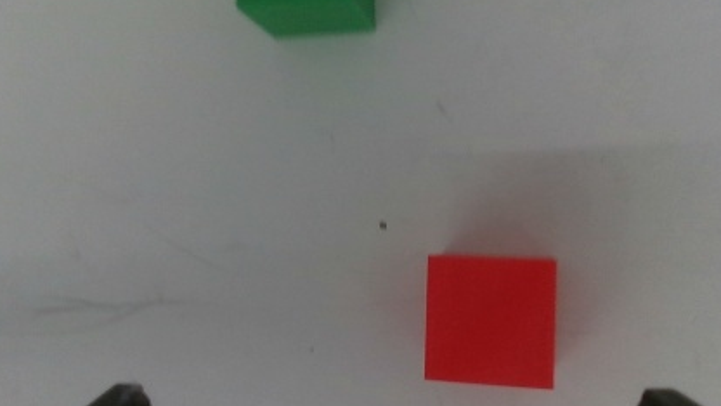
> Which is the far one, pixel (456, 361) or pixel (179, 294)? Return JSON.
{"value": "pixel (179, 294)"}
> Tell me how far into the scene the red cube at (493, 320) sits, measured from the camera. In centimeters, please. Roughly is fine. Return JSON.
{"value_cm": 30}
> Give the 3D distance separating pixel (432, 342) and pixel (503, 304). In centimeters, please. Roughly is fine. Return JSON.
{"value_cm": 3}
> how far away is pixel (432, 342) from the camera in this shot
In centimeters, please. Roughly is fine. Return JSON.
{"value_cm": 30}
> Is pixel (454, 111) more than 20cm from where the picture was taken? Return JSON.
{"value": true}
